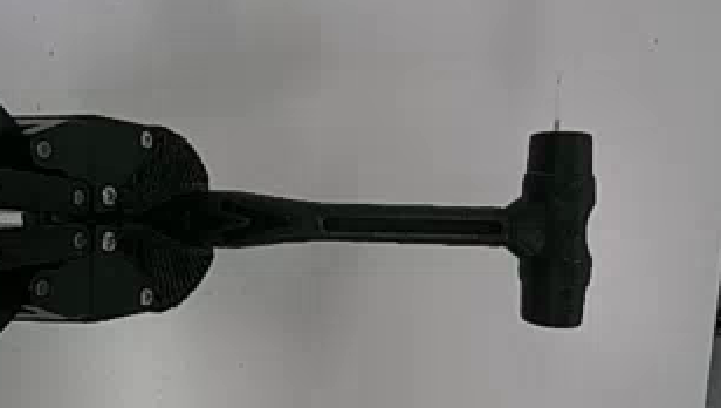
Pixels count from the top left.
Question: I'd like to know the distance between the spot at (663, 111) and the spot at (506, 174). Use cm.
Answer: Somewhere around 11.0 cm.

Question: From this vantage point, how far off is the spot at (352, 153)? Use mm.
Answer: Its depth is about 265 mm.

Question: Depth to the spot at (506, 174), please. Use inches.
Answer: About 11.6 in.

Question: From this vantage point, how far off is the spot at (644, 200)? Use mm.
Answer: 329 mm from the camera.

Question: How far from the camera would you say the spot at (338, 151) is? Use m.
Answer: Estimated at 0.263 m.

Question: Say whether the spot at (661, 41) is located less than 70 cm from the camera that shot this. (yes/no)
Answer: Yes.

